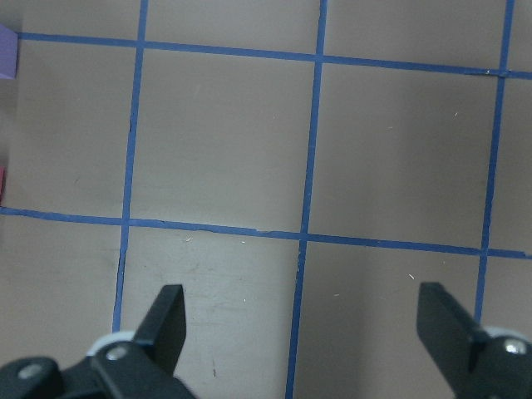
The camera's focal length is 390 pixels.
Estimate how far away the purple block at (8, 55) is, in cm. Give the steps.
Actual size ≈ 6.2 cm
Endpoints: (8, 29), (8, 78)
Apparent size = 78 - 29 = 49 px
Distance from the camera = focal length · actual size / apparent size = 390 · 6.2 / 49 = 49.3 cm
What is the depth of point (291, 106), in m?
0.516
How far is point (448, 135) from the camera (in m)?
0.514
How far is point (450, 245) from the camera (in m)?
0.515
